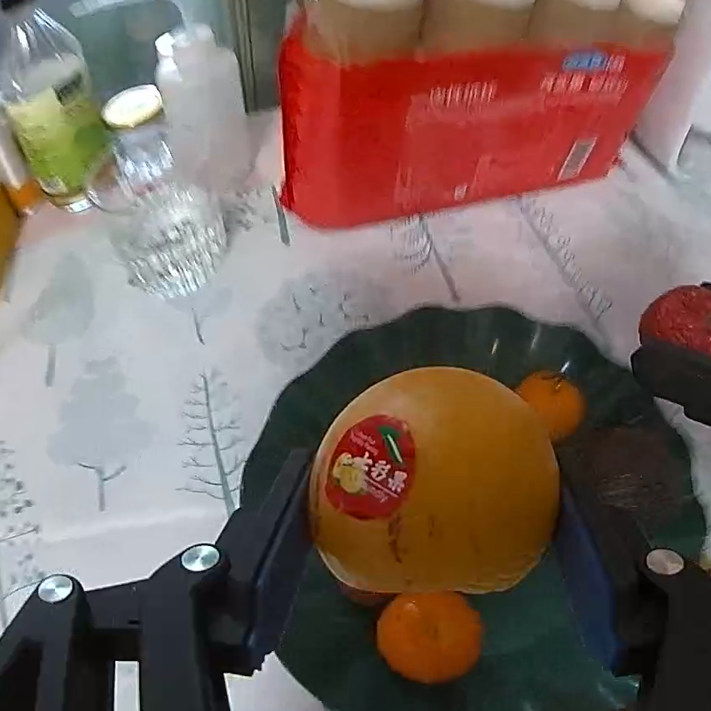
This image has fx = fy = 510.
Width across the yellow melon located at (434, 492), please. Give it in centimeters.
Around 5.0 cm across.
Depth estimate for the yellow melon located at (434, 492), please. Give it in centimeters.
About 8.5 cm.
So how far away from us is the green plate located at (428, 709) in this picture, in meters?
0.186 m from the camera.
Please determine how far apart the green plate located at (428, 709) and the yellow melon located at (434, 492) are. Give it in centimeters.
17.5 cm
